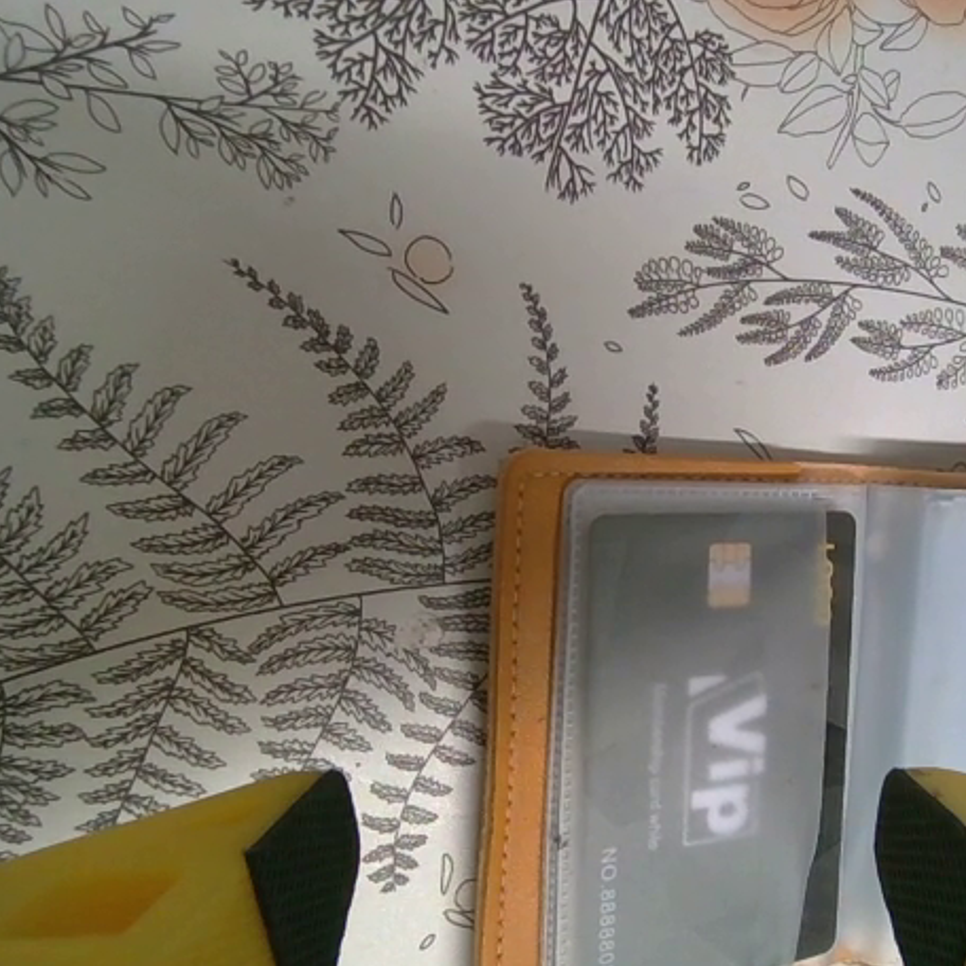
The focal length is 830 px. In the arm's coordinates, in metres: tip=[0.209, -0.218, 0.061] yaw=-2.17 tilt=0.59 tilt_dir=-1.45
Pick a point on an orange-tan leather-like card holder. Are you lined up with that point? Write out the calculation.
Orange-tan leather-like card holder: pixel (520, 695)
Going straight down, the gripper lands at: (502, 706)
Offset right in the picture ≈ 0.002 m
Offset up in the picture ≈ 0.002 m
Picture right, in the arm's axes = (cos(yaw), sin(yaw)) = (cos(-2.17), sin(-2.17)) = (-0.564, -0.826)
Picture up, in the arm's axes = (-sin(yaw), cos(yaw)) = (0.826, -0.564)
Move = offset right * picture right + offset up * picture up = 0.002 * (-0.564, -0.826) + 0.002 * (0.826, -0.564) = (0.001, -0.003) m
Goal = tip + move = (0.209, -0.218) + (0.001, -0.003) = (0.210, -0.221) m
Length of the move = sqrt(0.001^2 + (-0.003)^2) = 0.003 m
Lined up (within 0.02 m)? 0.003 < 0.02, so yes
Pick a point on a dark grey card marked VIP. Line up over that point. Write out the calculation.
Dark grey card marked VIP: pixel (714, 717)
Going straight down, the gripper lands at: (502, 706)
Offset right in the picture ≈ 0.036 m
Offset up in the picture ≈ -0.006 m
Picture right, in the arm's axes = (cos(yaw), sin(yaw)) = (cos(-2.17), sin(-2.17)) = (-0.564, -0.826)
Picture up, in the arm's axes = (-sin(yaw), cos(yaw)) = (0.826, -0.564)
Move = offset right * picture right + offset up * picture up = 0.036 * (-0.564, -0.826) + (-0.006) * (0.826, -0.564) = (-0.025, -0.026) m
Goal = tip + move = (0.209, -0.218) + (-0.025, -0.026) = (0.184, -0.244) m
Length of the move = sqrt((-0.025)^2 + (-0.026)^2) = 0.036 m
Already lined up (within 0.02 m)? 0.036 >= 0.02, so no
